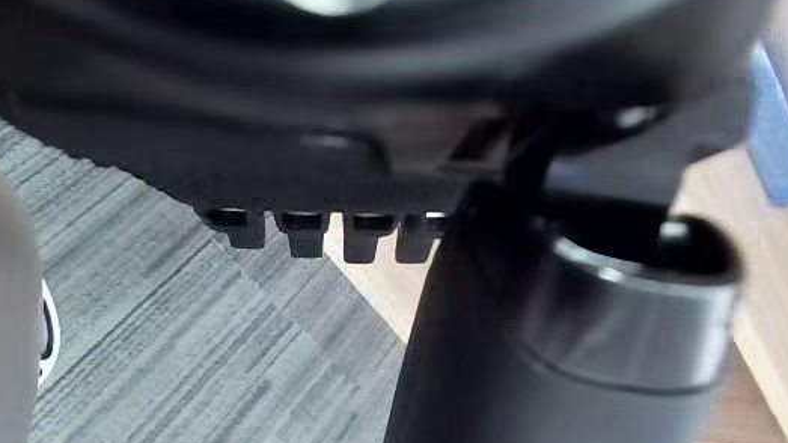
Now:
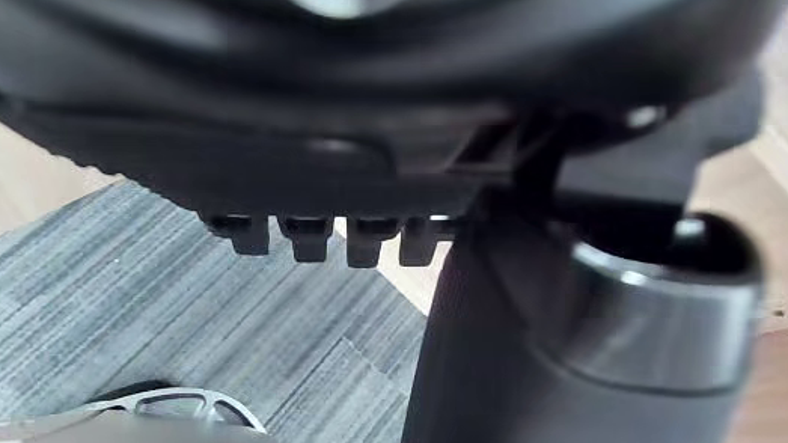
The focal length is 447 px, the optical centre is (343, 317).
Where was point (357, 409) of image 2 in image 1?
[224, 313]
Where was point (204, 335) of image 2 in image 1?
[45, 219]
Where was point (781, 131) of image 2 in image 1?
hidden
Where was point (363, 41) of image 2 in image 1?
on the gripper
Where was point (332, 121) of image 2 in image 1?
on the gripper
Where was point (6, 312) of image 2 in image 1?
out of view
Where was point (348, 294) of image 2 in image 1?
hidden
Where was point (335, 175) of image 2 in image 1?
on the gripper
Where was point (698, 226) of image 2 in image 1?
on the gripper
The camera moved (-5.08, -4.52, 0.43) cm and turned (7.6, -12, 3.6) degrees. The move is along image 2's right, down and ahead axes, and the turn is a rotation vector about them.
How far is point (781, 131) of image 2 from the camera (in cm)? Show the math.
In image 1: hidden, so can't triangulate
Depth by eye ≈ 26.5 cm
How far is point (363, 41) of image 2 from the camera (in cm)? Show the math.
In image 1: it moves with the camera, so can't triangulate
Depth by eye ≈ 4.3 cm
